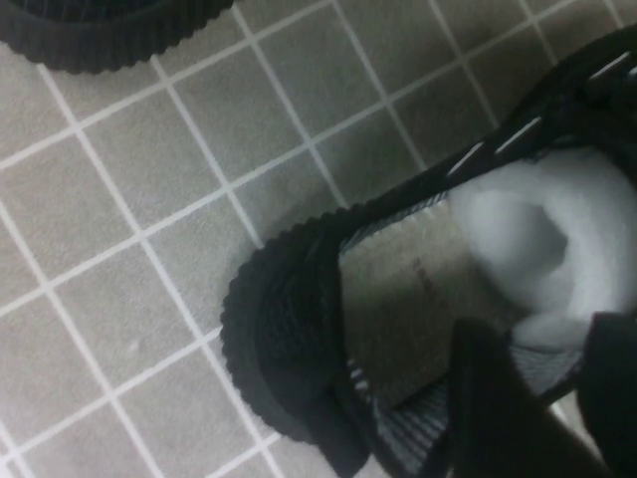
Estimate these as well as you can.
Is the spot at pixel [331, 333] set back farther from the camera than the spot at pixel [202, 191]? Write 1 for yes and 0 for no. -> 0
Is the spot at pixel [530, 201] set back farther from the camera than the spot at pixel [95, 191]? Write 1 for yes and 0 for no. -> 0
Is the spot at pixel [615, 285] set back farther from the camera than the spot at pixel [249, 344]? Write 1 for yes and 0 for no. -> 0
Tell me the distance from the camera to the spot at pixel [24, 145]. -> Roughly 23.4 centimeters from the viewpoint.
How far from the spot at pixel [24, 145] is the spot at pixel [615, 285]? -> It comes to 21.6 centimeters.
